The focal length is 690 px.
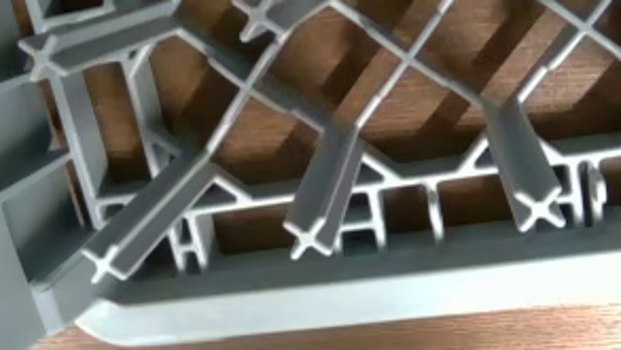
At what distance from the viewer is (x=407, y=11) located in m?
0.232

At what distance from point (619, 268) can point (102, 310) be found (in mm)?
186

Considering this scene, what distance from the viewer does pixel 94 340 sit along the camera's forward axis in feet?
1.040

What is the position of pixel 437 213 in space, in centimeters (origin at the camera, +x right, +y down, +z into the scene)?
(4.5, 1.3, 24.5)

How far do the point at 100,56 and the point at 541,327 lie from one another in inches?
7.58

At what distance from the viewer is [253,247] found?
273mm

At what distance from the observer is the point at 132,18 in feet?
0.693

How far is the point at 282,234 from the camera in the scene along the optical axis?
0.882ft

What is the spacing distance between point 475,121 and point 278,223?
0.275 feet

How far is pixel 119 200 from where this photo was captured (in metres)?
0.260

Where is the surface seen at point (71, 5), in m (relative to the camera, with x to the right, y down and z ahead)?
(-0.086, -0.061, 0.245)

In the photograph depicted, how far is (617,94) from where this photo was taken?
0.229m

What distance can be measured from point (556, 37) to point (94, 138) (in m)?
0.170

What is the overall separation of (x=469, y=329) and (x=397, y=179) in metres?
0.076

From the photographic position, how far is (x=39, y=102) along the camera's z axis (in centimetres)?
25.6

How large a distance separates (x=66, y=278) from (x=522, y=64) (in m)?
0.177

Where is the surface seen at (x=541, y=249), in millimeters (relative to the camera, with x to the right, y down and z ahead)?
(77, 25, 232)

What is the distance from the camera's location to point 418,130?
0.247m
